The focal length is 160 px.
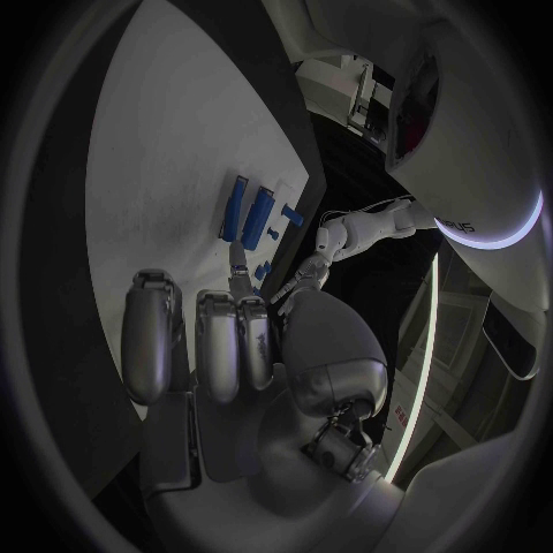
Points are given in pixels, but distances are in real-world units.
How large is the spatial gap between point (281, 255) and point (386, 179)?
48.12 inches

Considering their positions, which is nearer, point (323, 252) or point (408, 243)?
point (323, 252)

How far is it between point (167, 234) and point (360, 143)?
4.945ft

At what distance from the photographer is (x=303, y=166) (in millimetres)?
301

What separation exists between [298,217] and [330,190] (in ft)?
3.778

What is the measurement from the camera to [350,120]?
1002mm

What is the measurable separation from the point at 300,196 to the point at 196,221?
0.994 ft

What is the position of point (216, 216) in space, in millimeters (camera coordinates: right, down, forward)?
(-61, -52, 158)

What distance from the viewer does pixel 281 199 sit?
26.9cm

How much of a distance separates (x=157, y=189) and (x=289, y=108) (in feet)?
0.612

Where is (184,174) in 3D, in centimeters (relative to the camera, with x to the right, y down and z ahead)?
(-6.9, -6.4, 10.1)

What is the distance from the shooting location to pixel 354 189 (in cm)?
115.2

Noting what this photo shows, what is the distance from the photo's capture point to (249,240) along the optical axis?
195mm

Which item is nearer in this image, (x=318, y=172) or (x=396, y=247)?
(x=318, y=172)

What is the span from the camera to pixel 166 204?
0.327 ft

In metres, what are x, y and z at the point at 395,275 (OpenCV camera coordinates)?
(1.116, 0.000, 1.149)

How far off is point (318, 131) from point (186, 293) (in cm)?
150.1

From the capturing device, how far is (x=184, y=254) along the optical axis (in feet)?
0.469

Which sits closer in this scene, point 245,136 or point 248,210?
point 245,136

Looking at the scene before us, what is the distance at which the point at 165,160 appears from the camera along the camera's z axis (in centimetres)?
8.1

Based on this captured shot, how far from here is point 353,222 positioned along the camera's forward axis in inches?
19.72

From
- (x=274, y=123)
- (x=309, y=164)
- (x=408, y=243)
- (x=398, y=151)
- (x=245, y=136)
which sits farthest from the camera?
(x=408, y=243)

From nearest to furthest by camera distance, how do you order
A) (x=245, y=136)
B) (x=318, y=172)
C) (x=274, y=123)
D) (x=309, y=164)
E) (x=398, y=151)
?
(x=245, y=136) → (x=274, y=123) → (x=398, y=151) → (x=309, y=164) → (x=318, y=172)
